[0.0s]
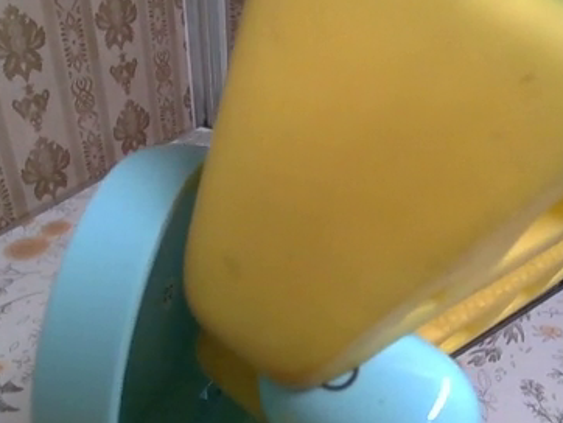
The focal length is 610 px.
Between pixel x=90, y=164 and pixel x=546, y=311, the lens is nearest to pixel x=546, y=311.
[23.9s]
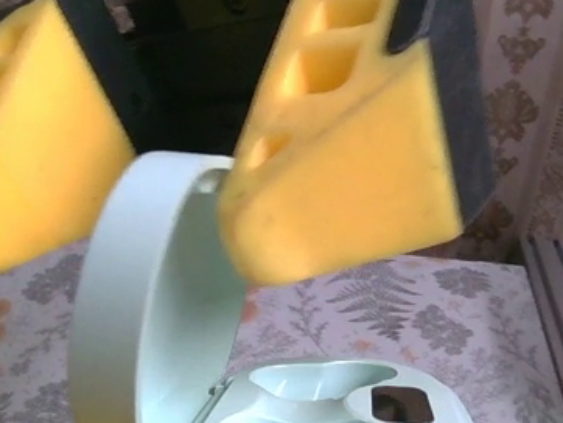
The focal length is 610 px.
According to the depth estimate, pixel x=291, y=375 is 9.5 cm from the camera.
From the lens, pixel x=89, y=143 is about 14.3 cm away.
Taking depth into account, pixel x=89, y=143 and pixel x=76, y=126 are 0.5 cm apart.
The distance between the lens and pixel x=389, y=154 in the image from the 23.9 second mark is 8.6 cm.
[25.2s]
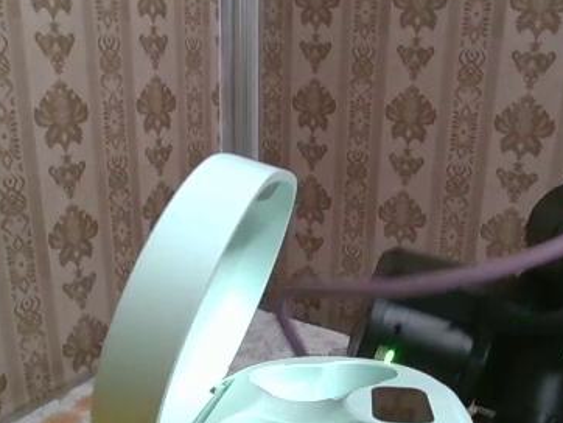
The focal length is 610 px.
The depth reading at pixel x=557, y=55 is 65.9 cm.
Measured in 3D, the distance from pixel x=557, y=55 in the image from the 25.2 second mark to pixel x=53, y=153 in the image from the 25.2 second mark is 55.8 cm.
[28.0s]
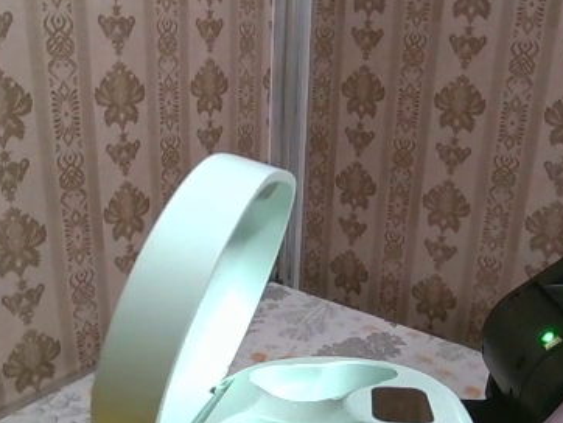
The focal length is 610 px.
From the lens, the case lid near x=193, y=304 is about 6.3 cm away.
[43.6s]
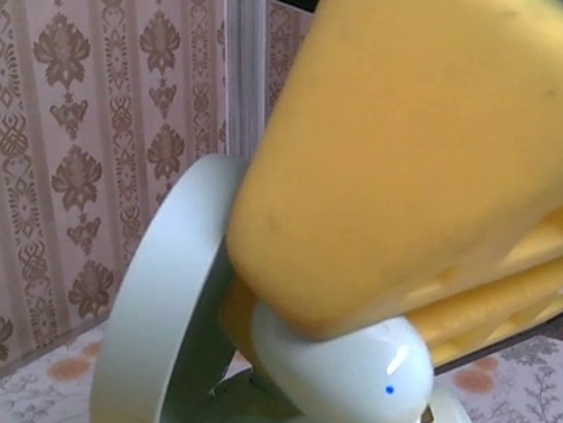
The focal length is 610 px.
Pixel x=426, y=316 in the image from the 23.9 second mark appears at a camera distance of 60.1 cm.
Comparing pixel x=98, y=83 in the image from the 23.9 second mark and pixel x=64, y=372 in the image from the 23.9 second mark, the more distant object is pixel x=64, y=372 in the image from the 23.9 second mark.
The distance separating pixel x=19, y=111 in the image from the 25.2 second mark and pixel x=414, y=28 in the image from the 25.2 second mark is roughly 45.5 cm.
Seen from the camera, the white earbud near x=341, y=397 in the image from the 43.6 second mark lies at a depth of 5.8 cm.
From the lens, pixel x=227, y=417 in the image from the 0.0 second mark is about 7.2 cm away.
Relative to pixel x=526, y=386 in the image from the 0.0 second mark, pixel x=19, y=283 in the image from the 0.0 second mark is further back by 11.6 cm.
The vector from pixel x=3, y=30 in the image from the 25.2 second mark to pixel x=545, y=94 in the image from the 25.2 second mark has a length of 56.7 cm.
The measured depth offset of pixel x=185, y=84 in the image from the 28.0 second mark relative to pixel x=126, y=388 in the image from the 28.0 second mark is 70.1 cm.
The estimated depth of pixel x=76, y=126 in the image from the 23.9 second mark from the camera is 14.0 cm.
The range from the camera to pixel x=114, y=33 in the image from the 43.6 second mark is 68.9 cm.
